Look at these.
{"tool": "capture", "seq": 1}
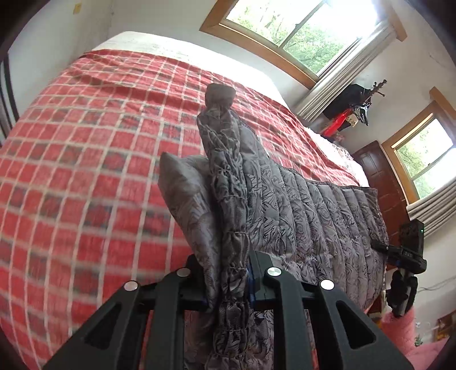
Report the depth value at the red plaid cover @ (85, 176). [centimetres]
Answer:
21.5 centimetres
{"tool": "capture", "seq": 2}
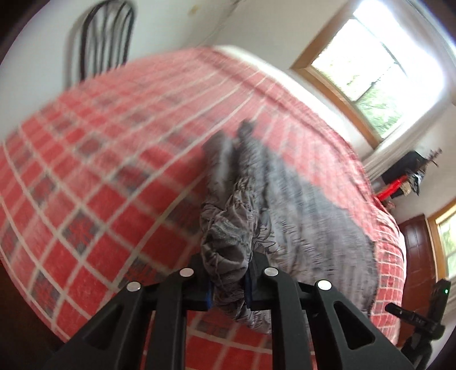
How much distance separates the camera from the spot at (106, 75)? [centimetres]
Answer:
28.8 centimetres
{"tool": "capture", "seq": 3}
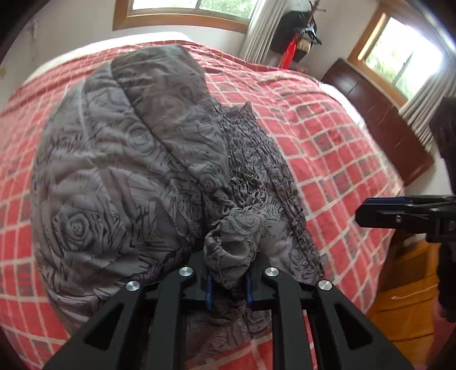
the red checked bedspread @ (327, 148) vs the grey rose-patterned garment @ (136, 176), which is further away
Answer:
the red checked bedspread
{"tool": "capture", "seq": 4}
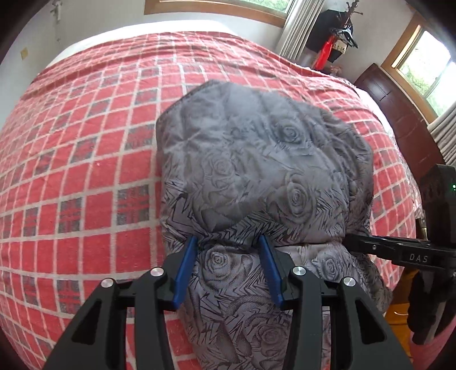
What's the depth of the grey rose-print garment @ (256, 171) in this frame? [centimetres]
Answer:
12.3 centimetres
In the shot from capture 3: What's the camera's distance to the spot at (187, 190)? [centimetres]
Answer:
10.6 centimetres
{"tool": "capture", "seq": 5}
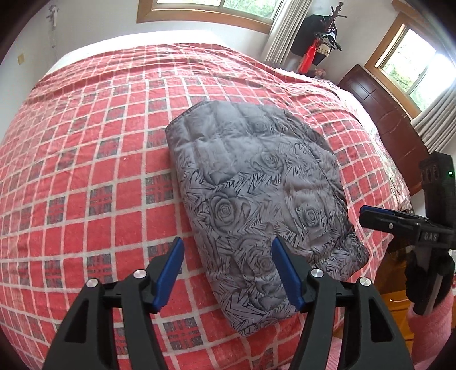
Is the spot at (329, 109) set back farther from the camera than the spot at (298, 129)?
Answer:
yes
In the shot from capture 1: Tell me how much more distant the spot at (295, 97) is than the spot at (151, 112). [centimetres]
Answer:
147.6 centimetres
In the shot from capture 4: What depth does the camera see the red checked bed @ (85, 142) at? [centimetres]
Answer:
19.3 centimetres
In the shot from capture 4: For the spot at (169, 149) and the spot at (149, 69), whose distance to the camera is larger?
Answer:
the spot at (149, 69)
